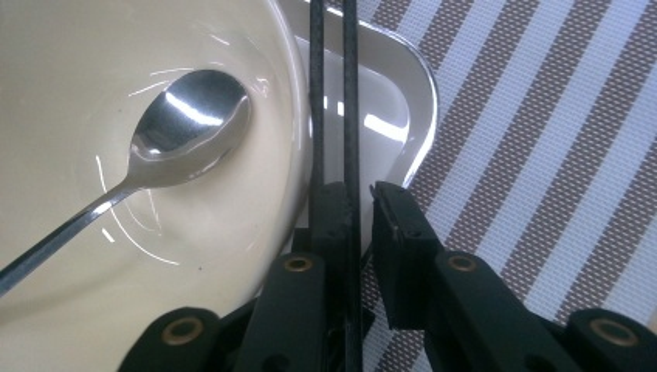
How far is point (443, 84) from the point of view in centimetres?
13.4

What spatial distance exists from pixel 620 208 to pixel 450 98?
0.07 meters

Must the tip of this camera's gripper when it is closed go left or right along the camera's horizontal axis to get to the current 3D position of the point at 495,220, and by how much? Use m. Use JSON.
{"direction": "right", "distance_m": 0.054}

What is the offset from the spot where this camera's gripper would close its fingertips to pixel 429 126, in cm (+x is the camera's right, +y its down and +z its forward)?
(2.9, -2.9, 1.2)

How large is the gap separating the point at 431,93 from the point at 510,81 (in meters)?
0.04

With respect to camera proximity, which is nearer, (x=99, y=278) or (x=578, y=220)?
(x=99, y=278)

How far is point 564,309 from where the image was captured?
0.12 m

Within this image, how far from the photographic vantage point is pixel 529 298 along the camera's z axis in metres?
0.12

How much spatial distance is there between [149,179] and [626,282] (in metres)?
0.16

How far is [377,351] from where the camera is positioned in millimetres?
130

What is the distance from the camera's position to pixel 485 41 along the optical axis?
0.13 meters

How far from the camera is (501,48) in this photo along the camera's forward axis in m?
0.13

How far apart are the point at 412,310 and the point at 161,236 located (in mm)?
82

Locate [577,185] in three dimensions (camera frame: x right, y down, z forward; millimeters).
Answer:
(92, 0, 123)

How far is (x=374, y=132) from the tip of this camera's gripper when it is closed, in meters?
0.04

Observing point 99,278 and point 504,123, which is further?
point 504,123

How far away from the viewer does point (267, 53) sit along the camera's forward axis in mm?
97

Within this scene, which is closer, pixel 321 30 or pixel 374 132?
pixel 321 30

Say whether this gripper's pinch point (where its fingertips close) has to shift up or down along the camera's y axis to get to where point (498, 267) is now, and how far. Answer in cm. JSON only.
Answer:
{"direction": "down", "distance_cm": 2.4}

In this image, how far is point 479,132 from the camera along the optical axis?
13.0cm

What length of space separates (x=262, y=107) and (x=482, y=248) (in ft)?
0.31

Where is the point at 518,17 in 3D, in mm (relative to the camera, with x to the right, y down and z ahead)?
(75, -66, 131)

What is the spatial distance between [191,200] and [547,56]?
0.15 meters

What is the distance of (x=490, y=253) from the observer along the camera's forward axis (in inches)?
4.97

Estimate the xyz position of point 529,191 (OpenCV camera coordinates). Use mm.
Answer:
(76, 2, 126)
